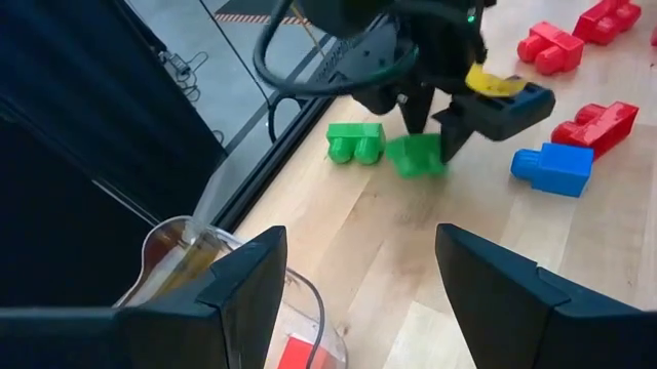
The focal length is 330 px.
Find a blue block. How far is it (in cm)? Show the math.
Location: (555, 167)
Endpoints: (548, 190), (555, 144)
Apparent span = √((555 - 548)² + (190 - 144)²) = 47 px
True span ≈ 4.2 cm
Depth = focal length · true span / apparent span = 330 · 4.2 / 47 = 29.5 cm
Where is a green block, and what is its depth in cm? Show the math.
Location: (356, 138)
Endpoints: (355, 123), (355, 159)
Apparent span = 159 - 123 = 36 px
True span ≈ 4.2 cm
Depth = focal length · true span / apparent span = 330 · 4.2 / 36 = 38.5 cm
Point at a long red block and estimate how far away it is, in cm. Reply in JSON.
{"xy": [610, 18], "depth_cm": 38.3}
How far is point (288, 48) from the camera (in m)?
2.416
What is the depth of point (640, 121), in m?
0.323
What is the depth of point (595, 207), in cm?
28.6
